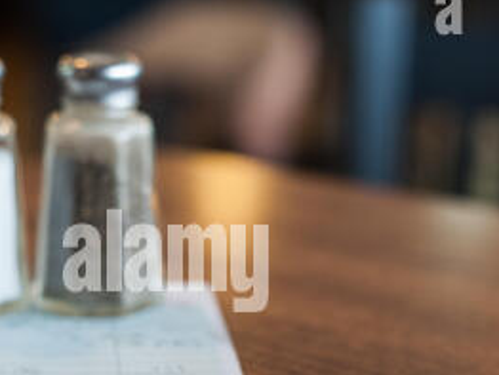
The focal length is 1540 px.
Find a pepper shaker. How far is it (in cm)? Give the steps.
Position in the image: (96, 189)
Edge pixels: (92, 313), (101, 54)
Apparent size = √((101 - 92)² + (313 - 54)²) = 259 px
Real size ≈ 8.8 cm
Depth = focal length · real size / apparent size = 1540 · 8.8 / 259 = 52.3 cm
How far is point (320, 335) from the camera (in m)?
0.527
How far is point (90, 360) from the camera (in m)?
0.498
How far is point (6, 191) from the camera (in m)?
0.525
